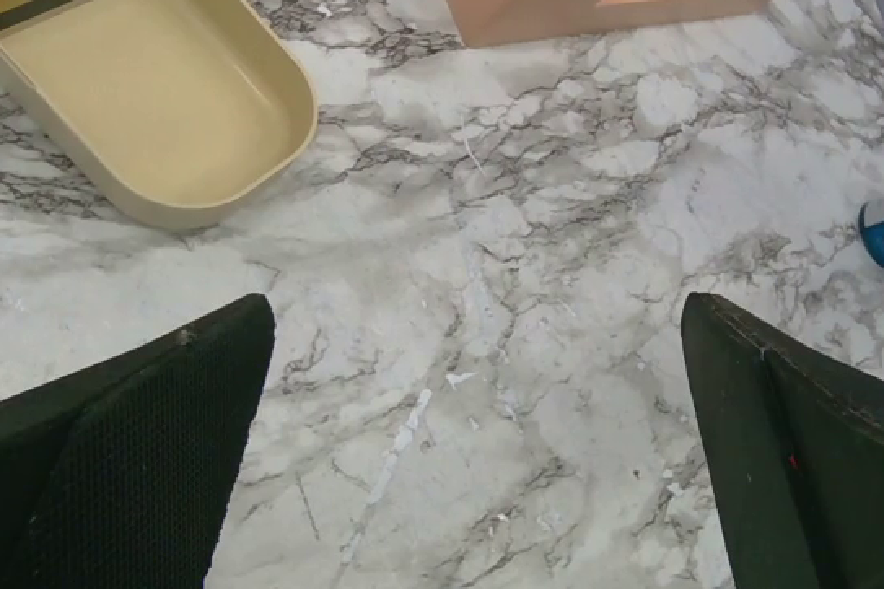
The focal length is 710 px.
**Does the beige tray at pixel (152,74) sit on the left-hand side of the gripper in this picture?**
Yep

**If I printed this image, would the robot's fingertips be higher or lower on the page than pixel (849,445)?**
Higher

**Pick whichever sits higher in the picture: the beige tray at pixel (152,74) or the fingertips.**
The beige tray at pixel (152,74)

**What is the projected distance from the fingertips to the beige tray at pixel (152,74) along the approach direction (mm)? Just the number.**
195

